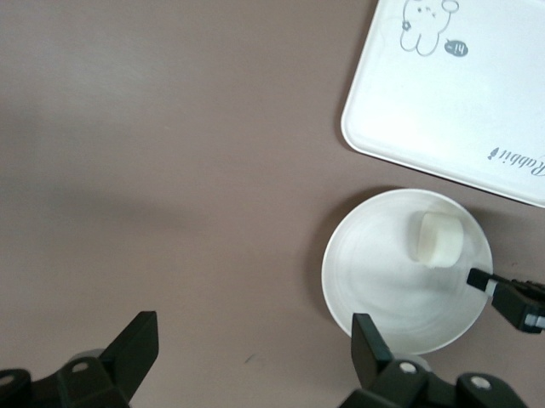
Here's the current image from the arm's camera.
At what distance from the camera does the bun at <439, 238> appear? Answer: Around 37.9 cm
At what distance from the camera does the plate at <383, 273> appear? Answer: Around 42.4 cm
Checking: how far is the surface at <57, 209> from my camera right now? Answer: Around 38.7 cm
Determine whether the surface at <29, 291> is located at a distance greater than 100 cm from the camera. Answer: No
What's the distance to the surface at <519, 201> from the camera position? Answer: Around 41.4 cm
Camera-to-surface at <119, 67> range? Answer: Around 35.8 cm
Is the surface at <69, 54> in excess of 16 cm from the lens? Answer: Yes
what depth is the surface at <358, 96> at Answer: Around 37.3 cm
